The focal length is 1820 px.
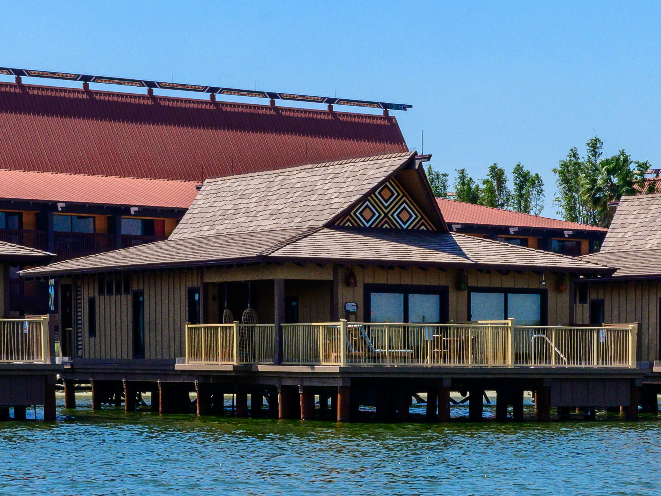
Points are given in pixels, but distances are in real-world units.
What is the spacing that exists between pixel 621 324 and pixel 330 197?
6.96 m

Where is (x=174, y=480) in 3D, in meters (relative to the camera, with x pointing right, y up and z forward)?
(-2.20, -3.28, 25.58)

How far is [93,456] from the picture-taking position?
2880 centimetres

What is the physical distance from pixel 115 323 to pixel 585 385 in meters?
11.1

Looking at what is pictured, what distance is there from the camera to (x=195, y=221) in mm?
44554

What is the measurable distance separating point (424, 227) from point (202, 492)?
1756cm

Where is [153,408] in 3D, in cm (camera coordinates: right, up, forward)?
(-417, -376, 4270)

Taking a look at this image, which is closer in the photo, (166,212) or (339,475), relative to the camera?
(339,475)

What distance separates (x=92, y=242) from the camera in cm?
6068

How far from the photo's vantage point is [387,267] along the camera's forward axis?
37650mm

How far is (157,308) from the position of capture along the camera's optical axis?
40277 millimetres

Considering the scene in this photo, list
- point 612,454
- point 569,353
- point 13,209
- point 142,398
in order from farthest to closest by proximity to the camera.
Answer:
point 13,209 → point 142,398 → point 569,353 → point 612,454

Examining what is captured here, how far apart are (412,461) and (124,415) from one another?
1347cm

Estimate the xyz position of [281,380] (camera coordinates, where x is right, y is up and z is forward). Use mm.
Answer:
(-984, -2626, 36179)

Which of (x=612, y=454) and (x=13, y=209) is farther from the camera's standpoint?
(x=13, y=209)

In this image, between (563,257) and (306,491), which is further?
(563,257)

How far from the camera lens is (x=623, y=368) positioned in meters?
37.6

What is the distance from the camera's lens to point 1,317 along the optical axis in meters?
36.9

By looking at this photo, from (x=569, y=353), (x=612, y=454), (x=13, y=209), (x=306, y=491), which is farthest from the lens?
(x=13, y=209)

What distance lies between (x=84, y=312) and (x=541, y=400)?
1187 cm

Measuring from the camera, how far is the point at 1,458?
91.9ft

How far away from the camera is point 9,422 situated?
35.5 metres

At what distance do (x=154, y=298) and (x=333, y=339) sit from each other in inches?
259
